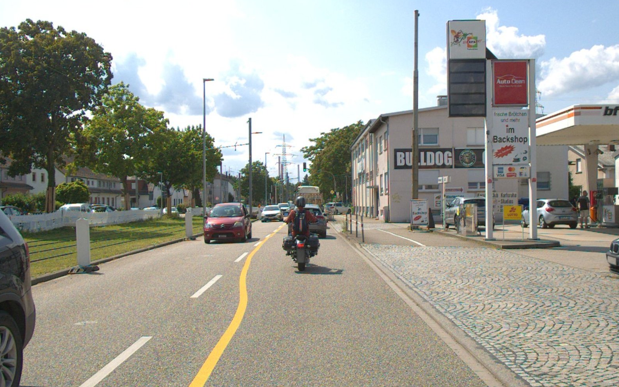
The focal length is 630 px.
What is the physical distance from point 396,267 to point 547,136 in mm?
17469

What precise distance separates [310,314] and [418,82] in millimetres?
26075

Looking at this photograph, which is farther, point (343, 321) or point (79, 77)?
point (79, 77)

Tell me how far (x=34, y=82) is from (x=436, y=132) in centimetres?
2680

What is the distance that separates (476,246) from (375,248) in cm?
320

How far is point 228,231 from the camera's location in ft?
82.2

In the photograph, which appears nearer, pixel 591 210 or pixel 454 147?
pixel 591 210

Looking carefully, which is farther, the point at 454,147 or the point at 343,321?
the point at 454,147

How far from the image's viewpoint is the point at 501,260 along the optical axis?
15.4m

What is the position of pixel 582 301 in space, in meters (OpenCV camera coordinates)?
(3.96, 1.49, 9.05)

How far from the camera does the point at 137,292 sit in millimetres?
11205

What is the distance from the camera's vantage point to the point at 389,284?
39.9ft

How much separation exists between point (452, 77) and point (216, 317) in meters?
15.8

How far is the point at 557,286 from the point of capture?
1092 centimetres

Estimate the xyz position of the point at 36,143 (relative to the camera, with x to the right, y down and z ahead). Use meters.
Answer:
(-14.86, -2.61, 34.81)

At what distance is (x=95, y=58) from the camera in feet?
122

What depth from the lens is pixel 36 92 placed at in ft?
114

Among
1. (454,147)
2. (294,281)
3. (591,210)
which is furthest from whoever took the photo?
(454,147)

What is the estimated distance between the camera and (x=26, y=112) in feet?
114

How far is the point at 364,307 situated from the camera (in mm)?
9493

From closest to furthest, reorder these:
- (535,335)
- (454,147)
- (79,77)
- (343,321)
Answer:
(535,335) < (343,321) < (79,77) < (454,147)

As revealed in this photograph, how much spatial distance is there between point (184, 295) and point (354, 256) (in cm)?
831

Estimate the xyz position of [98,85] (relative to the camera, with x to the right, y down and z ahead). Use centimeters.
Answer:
(-1284, -627, 3887)
